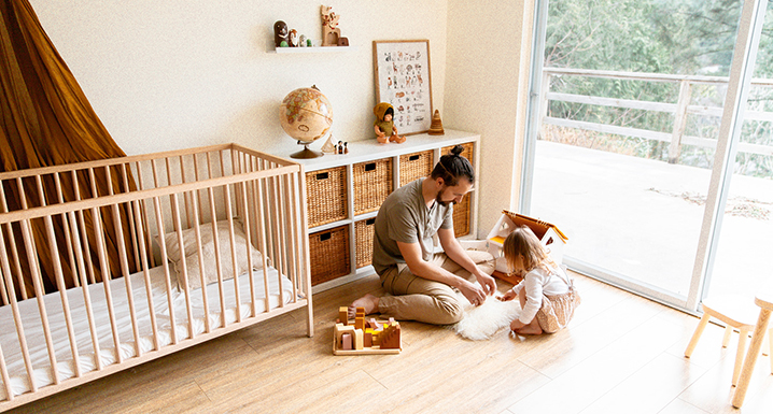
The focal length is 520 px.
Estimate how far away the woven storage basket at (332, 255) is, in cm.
292.0
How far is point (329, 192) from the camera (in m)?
2.81
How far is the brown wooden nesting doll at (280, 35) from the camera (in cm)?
274.4
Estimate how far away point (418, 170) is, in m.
3.18
